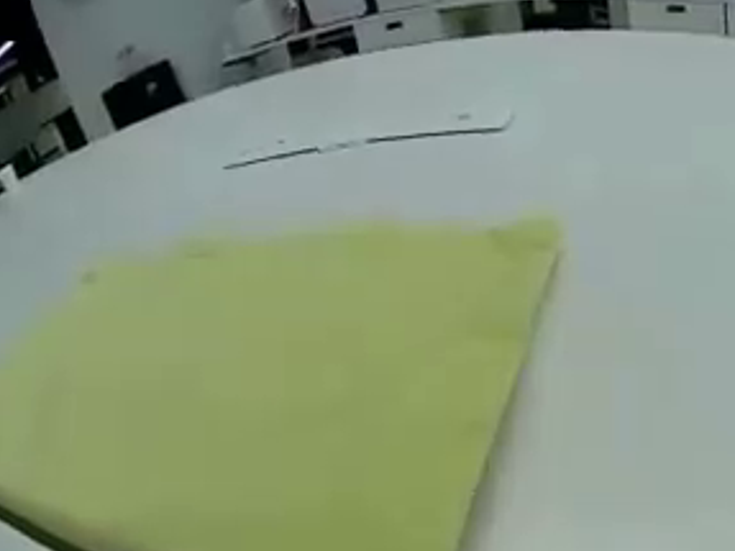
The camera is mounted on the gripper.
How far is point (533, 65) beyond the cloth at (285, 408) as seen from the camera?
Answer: Approx. 0.442 metres
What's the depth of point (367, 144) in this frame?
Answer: Approx. 0.487 metres
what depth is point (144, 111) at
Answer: Approx. 2.552 metres
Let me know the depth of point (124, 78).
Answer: Approx. 2.631 metres
